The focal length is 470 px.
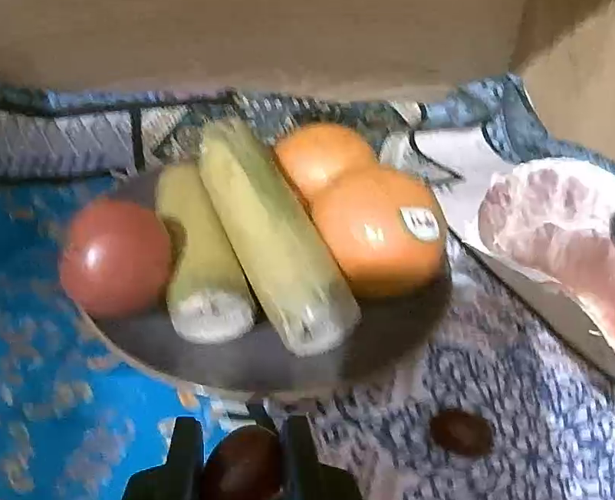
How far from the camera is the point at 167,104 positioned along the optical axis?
1.012 feet

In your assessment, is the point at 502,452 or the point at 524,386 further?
the point at 524,386

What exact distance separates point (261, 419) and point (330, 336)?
0.044 metres

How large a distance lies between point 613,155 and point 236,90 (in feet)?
1.122

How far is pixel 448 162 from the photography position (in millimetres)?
401

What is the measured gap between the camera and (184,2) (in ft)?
0.940

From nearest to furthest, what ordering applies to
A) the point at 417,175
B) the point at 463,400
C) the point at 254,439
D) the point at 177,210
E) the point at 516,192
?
the point at 254,439 → the point at 516,192 → the point at 463,400 → the point at 177,210 → the point at 417,175

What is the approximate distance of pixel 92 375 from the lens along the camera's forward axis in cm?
18.3

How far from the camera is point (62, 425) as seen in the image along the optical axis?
16.2 centimetres

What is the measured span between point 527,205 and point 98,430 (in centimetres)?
18.0

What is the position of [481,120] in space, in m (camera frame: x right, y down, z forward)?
(0.171, -0.130, 0.430)

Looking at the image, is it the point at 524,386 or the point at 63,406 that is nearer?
the point at 63,406

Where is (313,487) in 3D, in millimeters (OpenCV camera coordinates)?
(2, 45, 83)

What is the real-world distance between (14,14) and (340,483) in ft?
1.025

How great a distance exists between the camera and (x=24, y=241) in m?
0.240

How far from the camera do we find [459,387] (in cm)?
20.0

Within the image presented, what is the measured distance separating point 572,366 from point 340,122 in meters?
0.248

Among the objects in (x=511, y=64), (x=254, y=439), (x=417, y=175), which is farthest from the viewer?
(x=511, y=64)

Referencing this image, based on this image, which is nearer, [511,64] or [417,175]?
[417,175]

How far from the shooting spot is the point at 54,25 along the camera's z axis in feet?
0.824

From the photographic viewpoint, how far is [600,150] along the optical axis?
38.3 centimetres

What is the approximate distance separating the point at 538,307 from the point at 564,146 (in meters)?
0.243

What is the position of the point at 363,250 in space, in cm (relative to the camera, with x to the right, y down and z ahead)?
(2.4, 0.0, 20.3)
